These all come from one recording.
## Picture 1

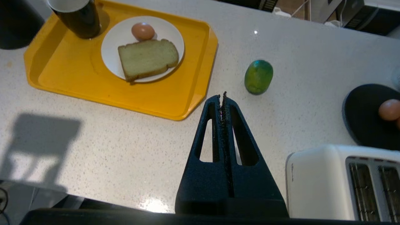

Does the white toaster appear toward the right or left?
Right
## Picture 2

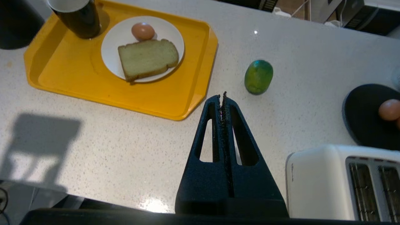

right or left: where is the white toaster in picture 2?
Right
